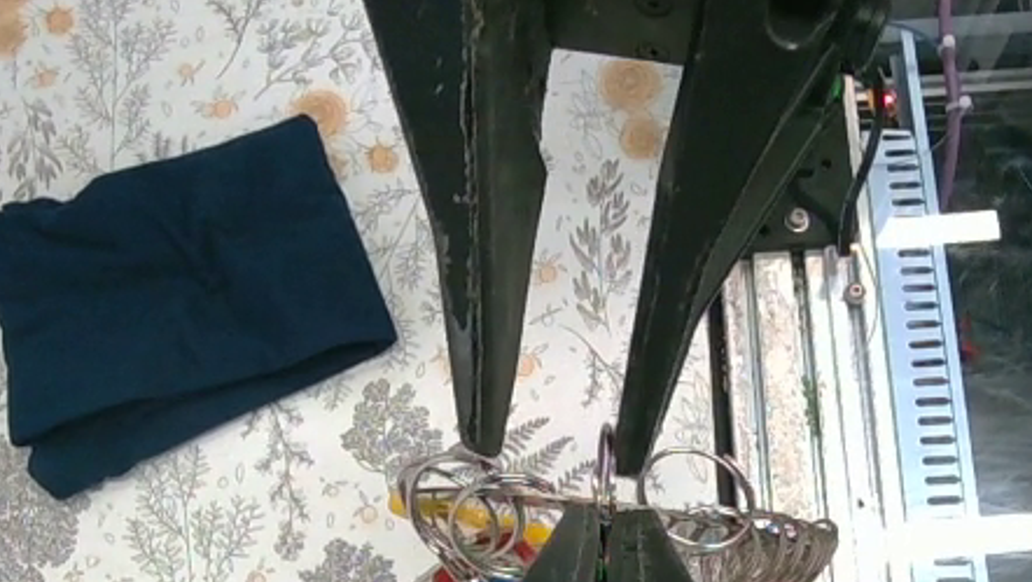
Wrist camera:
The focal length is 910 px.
Would a person facing the camera need to reach to their left to get the navy cloth at <176, 305>?
no
If this photo were placed immediately to the left of another photo, would the navy cloth at <176, 305> be closer to the join than to this photo's outer edge?
no
